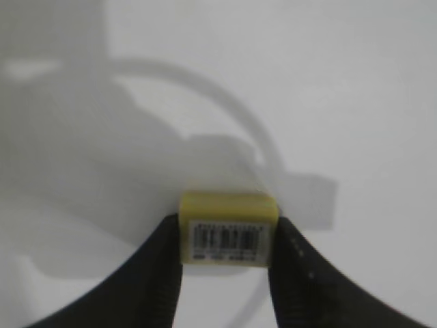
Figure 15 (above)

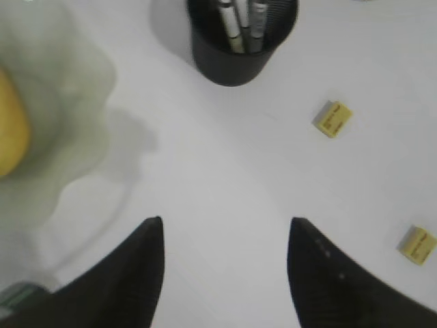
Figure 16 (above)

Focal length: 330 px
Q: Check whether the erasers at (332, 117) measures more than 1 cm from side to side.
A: Yep.
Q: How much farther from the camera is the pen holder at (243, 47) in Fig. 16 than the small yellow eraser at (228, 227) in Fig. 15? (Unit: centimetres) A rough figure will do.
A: 20
